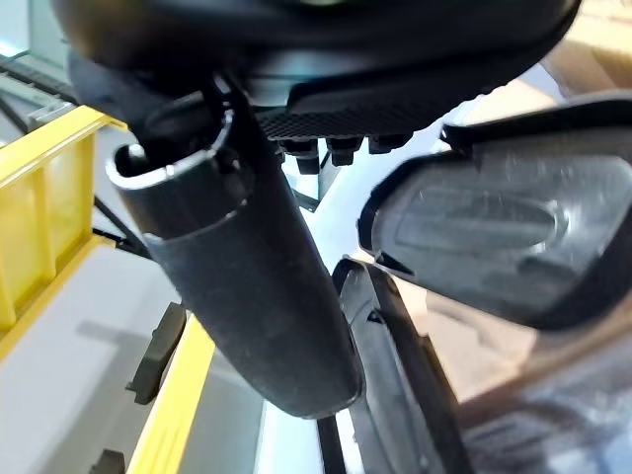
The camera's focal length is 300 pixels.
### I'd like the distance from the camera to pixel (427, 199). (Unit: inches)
11 inches

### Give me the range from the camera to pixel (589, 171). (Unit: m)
0.18 metres

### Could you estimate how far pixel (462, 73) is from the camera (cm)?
5 centimetres

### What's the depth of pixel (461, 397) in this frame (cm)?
23 centimetres

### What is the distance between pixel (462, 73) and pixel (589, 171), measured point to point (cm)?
19 centimetres

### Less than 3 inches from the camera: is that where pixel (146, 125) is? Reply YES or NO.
YES

